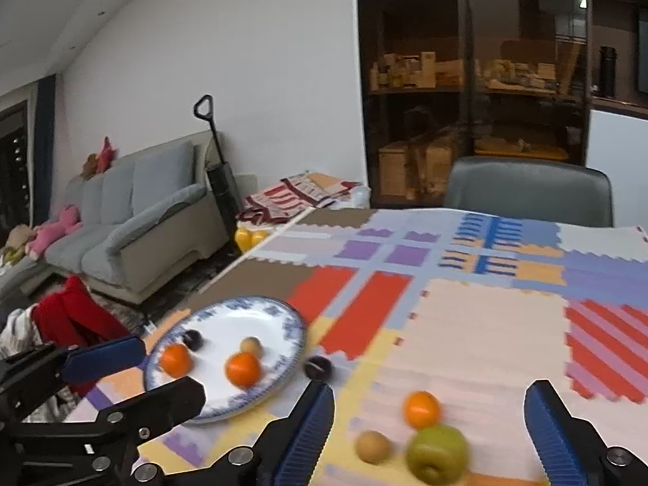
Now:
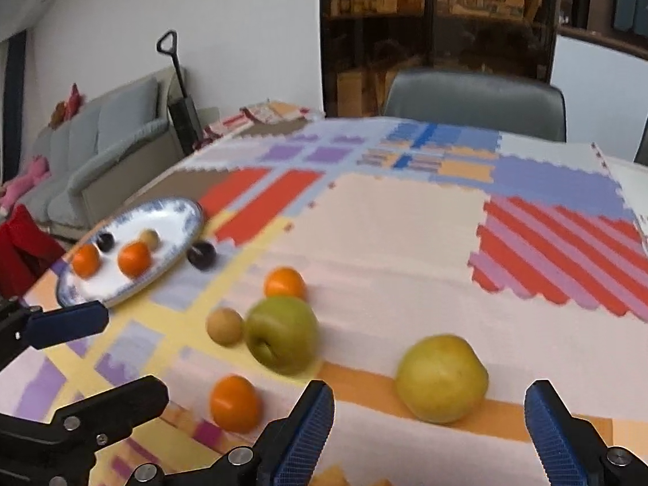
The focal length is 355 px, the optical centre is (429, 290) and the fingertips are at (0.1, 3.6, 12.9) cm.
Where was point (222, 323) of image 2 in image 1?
[373, 446]
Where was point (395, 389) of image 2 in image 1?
out of view
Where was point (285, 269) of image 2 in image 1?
[421, 393]
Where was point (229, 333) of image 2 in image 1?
[379, 453]
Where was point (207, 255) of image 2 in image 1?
[328, 371]
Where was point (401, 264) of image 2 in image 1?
[512, 379]
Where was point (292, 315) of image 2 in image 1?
[456, 444]
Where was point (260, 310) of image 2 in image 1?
[424, 440]
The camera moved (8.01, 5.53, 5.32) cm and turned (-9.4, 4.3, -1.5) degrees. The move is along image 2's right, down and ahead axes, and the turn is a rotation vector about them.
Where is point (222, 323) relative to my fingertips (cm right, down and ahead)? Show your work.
Match in image 1: (373, 446)
Lens distortion: too large to triangulate
Estimated depth ≈ 21.8 cm
Right of the camera ≈ -14.6 cm
Down from the camera ≈ 2.3 cm
Offset = (right, down, depth) - fingertips = (-14.6, 2.3, 21.8) - (0.1, 3.6, 12.9) = (-14.7, -1.3, 8.9) cm
Between the fingers? no
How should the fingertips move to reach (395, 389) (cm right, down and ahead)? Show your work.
Match in image 1: out of view, so can't triangulate
Estimated depth ≈ 19.6 cm
Right of the camera = (x - centre x) × depth / focal length = (395 - 429) × 19.6 / 355 = -1.9 cm
Down from the camera = (y - centre y) × depth / focal length = (389 - 290) × 19.6 / 355 = 5.5 cm
Offset = (right, down, depth) - fingertips = (-1.9, 5.5, 19.6) - (0.1, 3.6, 12.9) = (-2.0, 1.9, 6.7) cm
Between the fingers? no
